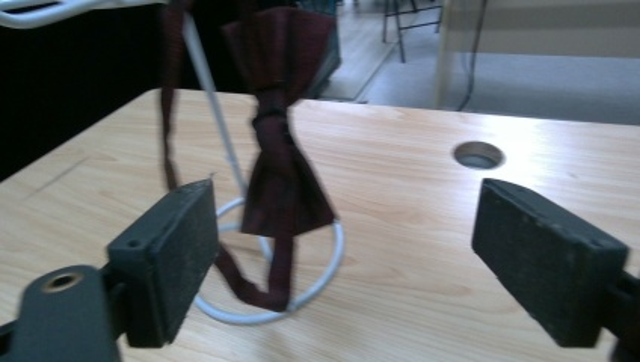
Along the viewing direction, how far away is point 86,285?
Depth: 0.058 m.

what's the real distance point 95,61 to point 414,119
About 0.861 m.

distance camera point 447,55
Approximately 1.361 m.

